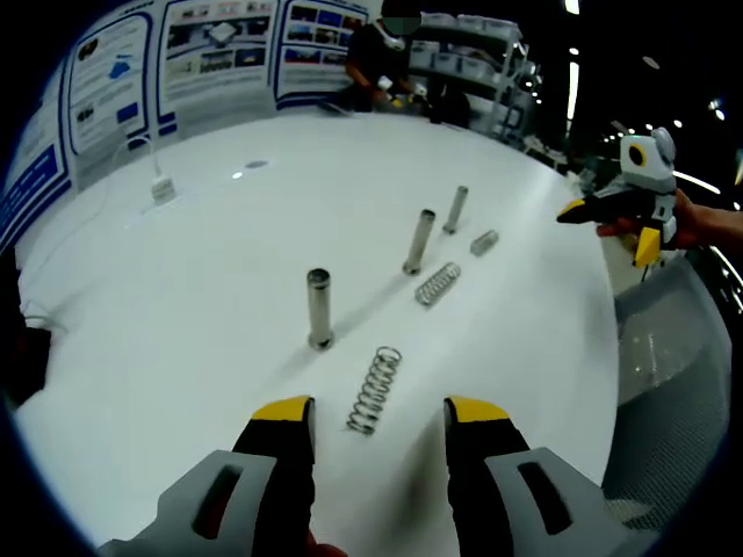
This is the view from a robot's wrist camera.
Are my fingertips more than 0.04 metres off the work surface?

no

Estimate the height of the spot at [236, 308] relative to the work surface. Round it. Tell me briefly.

Relative to the work surface, the height of the spot at [236, 308] is 0.00 metres.

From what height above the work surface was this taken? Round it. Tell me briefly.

The camera is 0.14 metres above the work surface.

